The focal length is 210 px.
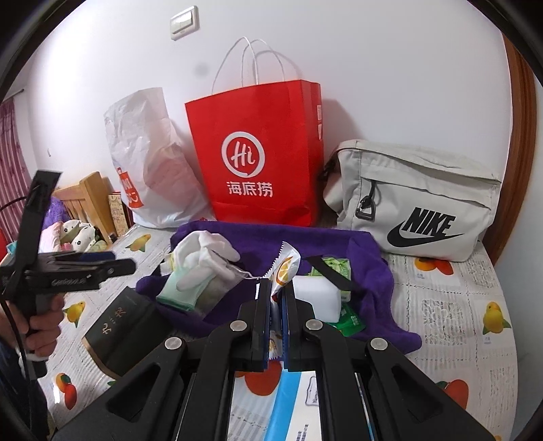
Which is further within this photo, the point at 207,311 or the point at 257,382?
the point at 207,311

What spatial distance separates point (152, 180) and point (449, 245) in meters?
0.561

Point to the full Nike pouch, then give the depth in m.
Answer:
(417,200), 0.262 m

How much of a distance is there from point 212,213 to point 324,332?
446mm

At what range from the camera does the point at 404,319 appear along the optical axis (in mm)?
225

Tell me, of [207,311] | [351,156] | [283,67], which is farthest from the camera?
[283,67]

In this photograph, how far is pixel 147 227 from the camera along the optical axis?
47.5cm

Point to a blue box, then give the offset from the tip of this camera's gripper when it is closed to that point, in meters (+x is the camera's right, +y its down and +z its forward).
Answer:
[298, 407], offset (0.017, 0.105, -0.008)

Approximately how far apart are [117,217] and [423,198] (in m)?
1.056

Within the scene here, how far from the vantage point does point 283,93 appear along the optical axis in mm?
258

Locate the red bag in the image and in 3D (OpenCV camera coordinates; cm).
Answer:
(258,162), at (-3.0, -11.4, 33.7)

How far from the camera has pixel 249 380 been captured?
191 mm

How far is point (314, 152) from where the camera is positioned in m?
0.330

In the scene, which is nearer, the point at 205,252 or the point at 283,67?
the point at 205,252

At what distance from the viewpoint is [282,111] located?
0.275 m

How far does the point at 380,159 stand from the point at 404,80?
7.81 inches

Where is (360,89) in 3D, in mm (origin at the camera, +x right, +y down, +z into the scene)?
(162, -272, 309)

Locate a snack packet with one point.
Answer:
(284, 268)

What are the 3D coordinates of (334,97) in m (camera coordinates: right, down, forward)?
(0.115, -0.260, 0.337)

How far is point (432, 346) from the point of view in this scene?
0.180 m

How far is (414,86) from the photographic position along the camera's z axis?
0.263 m
